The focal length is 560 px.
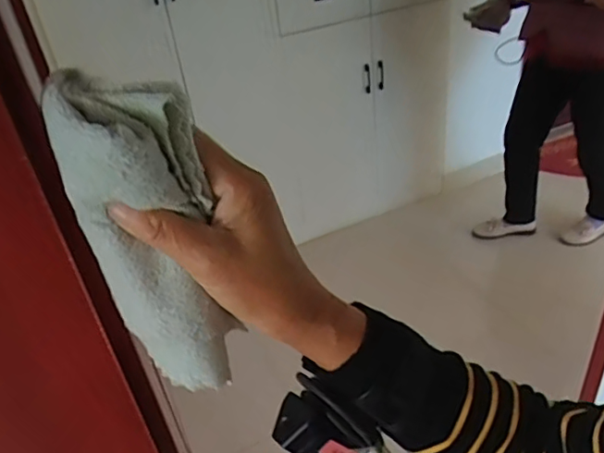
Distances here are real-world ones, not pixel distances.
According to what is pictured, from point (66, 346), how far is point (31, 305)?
0.037m

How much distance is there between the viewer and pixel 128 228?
11.27 inches

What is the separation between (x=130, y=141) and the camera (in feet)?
0.773

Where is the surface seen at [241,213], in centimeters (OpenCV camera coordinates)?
(-3.1, -0.7, 28.7)

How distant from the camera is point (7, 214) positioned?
277mm

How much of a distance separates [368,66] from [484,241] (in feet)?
3.028

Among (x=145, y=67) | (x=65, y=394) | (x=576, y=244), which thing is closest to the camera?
(x=65, y=394)

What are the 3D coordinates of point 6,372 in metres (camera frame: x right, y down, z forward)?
(-0.168, 0.083, 0.320)

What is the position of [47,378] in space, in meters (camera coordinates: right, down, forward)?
(-0.151, 0.090, 0.335)

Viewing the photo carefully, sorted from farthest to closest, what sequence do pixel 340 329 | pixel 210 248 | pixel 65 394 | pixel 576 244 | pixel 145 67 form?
pixel 576 244 → pixel 145 67 → pixel 65 394 → pixel 340 329 → pixel 210 248

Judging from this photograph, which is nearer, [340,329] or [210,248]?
[210,248]

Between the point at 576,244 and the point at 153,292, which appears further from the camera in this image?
the point at 576,244

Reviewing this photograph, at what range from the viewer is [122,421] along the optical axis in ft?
1.236

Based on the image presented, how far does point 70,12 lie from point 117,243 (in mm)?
1521

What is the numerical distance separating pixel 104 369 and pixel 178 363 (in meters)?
0.080

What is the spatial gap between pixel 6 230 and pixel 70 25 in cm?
150.6

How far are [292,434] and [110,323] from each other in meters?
0.126

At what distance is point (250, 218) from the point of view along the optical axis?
0.287 meters

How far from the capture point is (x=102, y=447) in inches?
15.09

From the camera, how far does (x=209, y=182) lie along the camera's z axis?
0.287 metres

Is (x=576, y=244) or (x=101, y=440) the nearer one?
(x=101, y=440)

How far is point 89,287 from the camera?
31.7cm

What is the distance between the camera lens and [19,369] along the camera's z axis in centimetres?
32.3
